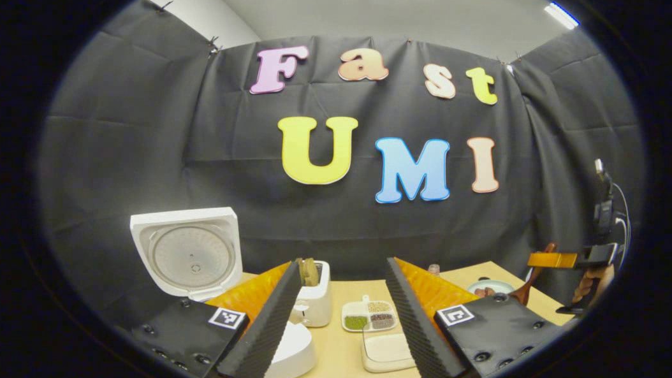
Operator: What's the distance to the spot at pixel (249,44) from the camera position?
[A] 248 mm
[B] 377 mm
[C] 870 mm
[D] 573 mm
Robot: C
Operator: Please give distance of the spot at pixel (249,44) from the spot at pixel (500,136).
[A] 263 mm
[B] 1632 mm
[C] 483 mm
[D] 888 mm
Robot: B
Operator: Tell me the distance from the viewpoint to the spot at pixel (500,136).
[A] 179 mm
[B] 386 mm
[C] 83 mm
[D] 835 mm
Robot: D
